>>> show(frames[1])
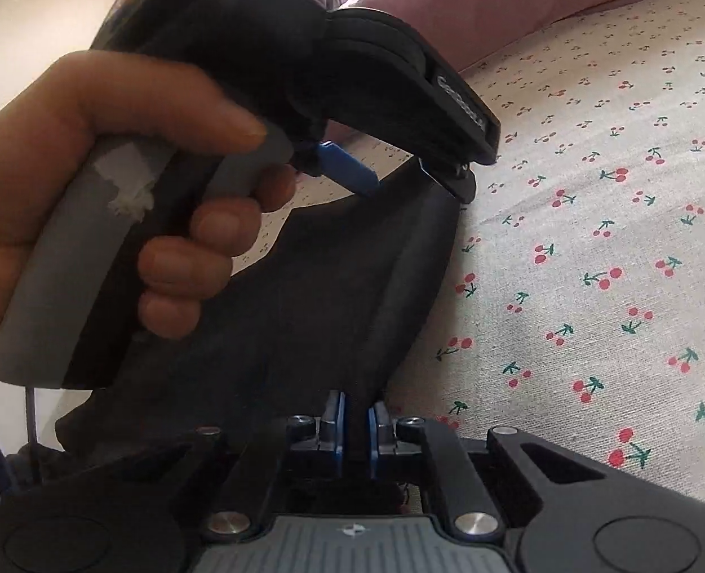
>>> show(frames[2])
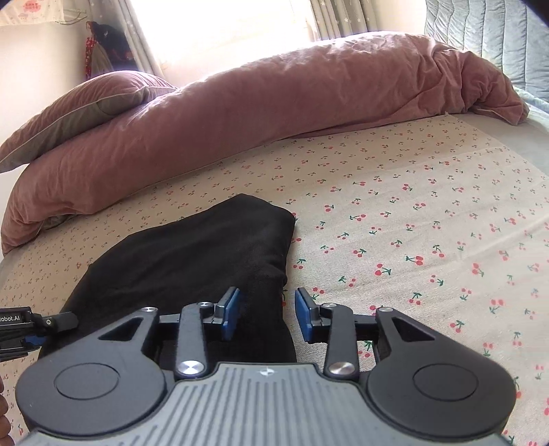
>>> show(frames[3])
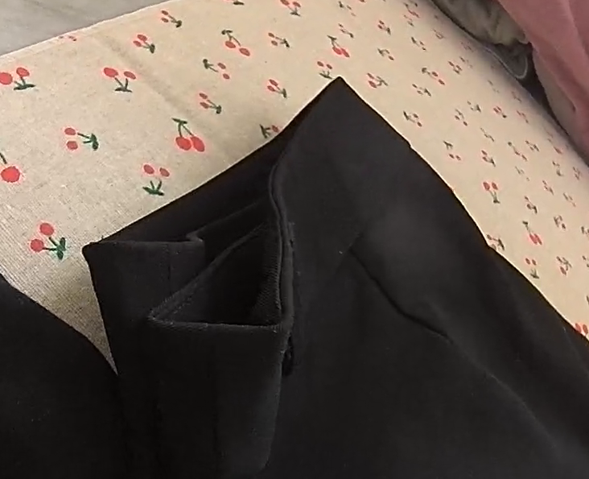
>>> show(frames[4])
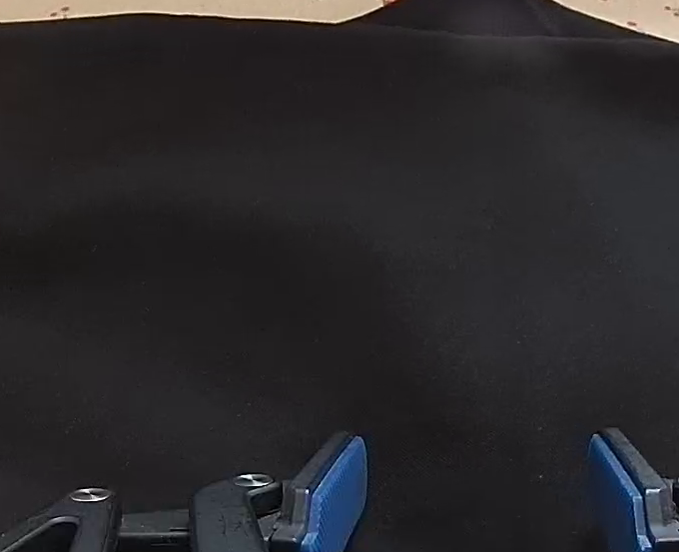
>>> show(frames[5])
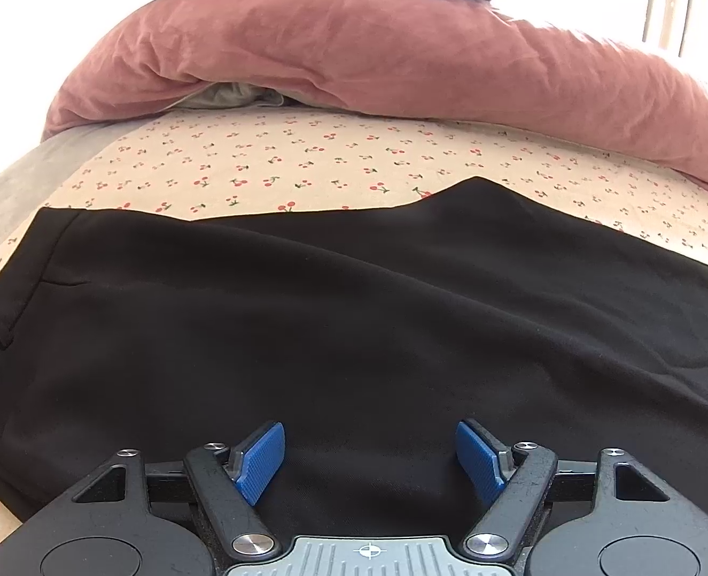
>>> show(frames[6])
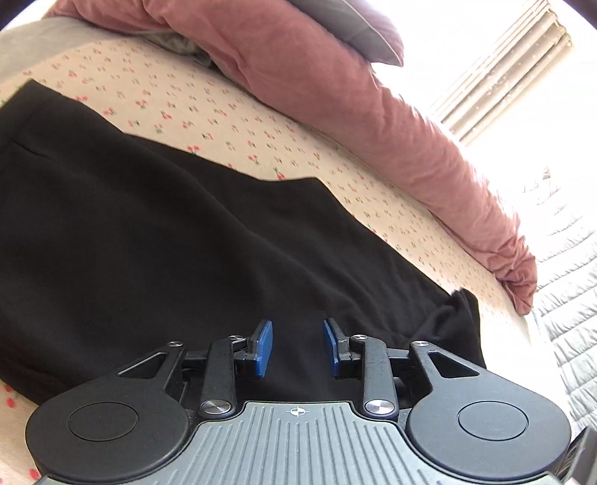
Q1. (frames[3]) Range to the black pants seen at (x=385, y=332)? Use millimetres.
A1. 200

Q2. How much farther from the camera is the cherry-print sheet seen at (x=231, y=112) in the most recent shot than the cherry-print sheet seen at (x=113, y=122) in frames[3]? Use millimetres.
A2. 133

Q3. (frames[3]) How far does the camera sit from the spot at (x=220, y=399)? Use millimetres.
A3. 118

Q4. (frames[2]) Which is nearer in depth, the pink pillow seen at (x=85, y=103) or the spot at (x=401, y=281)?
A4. spot at (x=401, y=281)

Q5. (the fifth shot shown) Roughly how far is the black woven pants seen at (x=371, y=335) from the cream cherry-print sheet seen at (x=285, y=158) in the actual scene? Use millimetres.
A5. 239

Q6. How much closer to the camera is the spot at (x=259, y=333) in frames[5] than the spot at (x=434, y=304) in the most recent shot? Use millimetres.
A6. 175

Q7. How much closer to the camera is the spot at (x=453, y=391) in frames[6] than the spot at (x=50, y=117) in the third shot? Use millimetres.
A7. 130

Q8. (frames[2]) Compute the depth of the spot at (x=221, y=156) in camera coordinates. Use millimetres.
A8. 524

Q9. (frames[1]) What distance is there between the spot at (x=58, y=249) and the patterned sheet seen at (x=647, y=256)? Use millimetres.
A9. 212

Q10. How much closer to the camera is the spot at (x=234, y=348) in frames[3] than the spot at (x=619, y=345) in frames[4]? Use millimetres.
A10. 67

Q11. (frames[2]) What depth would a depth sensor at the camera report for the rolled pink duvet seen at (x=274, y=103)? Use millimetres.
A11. 476

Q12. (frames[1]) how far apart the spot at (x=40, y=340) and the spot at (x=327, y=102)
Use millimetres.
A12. 109

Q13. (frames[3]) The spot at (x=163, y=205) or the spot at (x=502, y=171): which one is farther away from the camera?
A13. spot at (x=502, y=171)

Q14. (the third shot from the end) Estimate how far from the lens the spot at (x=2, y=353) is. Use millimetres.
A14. 174

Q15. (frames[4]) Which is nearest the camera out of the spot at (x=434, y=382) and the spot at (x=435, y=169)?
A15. spot at (x=434, y=382)

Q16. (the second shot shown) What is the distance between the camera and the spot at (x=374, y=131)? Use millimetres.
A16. 516

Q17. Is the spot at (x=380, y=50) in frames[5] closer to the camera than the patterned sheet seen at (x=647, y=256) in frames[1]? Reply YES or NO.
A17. NO.

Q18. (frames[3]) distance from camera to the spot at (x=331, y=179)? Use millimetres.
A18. 204

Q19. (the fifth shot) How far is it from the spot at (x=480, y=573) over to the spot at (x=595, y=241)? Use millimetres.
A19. 267

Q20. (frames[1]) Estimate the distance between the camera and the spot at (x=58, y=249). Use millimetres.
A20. 93

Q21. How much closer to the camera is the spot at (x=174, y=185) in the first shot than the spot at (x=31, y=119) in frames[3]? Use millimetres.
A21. 75

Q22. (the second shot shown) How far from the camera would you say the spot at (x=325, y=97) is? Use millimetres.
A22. 480

